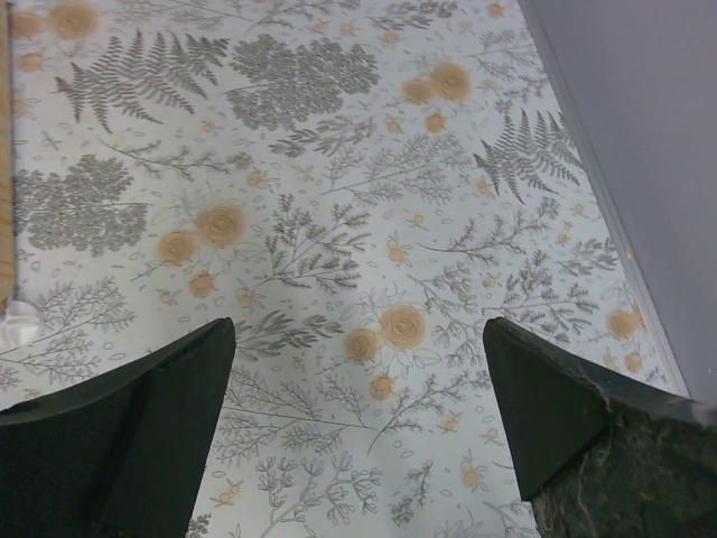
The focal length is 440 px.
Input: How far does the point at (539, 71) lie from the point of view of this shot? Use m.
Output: 0.488 meters
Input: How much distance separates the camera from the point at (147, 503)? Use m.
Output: 0.092 meters
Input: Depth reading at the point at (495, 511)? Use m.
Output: 0.364 meters
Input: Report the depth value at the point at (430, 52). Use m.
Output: 0.465 meters
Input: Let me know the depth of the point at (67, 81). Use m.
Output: 0.384 meters
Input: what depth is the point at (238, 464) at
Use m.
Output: 0.338 meters
